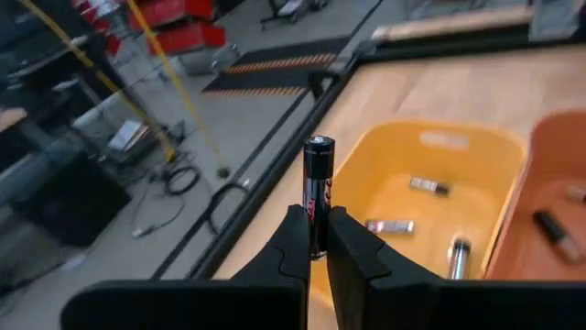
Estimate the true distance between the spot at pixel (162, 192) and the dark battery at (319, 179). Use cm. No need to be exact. Best guess: 235 cm.
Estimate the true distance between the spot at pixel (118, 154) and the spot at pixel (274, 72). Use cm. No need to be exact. Best guess: 167 cm.
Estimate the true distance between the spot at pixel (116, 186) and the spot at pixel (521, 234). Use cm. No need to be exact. Best guess: 251 cm.
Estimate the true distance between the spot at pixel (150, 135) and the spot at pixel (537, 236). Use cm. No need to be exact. Best guess: 304 cm.
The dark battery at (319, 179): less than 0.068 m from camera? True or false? false
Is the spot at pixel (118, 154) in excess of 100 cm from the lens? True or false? true
